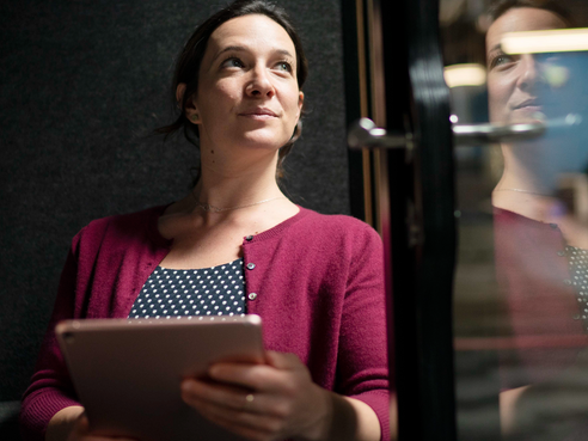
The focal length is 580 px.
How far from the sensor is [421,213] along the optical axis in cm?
45

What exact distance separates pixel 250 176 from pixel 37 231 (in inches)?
22.6

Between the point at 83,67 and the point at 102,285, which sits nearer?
the point at 102,285

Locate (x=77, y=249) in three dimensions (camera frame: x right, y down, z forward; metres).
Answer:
(-0.37, 0.05, 1.03)

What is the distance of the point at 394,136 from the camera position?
466 mm

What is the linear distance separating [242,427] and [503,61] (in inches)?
23.0

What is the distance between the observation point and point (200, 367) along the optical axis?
523mm

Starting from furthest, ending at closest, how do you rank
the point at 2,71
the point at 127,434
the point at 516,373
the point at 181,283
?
the point at 2,71, the point at 181,283, the point at 516,373, the point at 127,434

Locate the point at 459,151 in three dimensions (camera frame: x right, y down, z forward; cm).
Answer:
(15, -6, 52)

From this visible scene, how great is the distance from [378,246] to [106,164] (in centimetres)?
69

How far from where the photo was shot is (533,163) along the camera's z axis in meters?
0.76

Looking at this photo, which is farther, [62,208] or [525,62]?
[62,208]

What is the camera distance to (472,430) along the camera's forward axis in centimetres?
60

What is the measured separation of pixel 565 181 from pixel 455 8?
54 centimetres

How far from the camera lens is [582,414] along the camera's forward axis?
0.85m

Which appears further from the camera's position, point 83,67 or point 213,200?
point 83,67

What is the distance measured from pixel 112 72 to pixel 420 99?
1.03 metres

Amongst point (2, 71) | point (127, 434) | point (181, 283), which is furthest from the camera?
point (2, 71)

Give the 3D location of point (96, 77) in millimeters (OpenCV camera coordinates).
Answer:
(-436, -317, 1316)

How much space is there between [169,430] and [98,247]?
49 cm

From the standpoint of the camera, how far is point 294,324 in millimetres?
867

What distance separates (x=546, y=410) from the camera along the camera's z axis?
804mm

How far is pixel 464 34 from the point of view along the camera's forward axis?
2.41 ft
